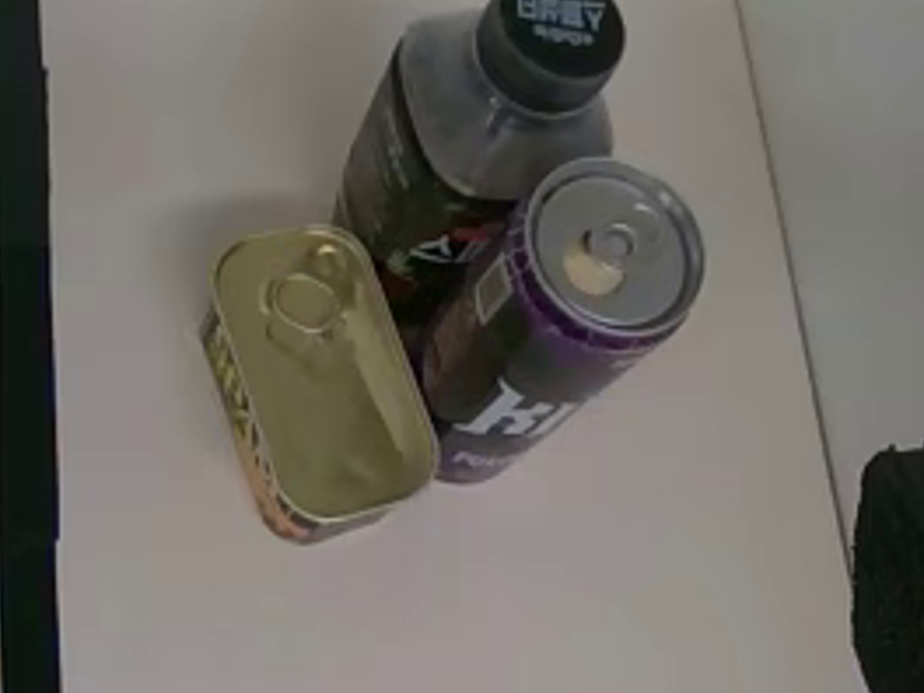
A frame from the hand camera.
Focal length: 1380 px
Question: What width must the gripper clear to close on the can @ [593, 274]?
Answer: 4.9 centimetres

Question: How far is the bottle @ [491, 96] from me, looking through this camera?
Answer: 39.9 centimetres

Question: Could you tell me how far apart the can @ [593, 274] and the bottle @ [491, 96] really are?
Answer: 6.3 centimetres

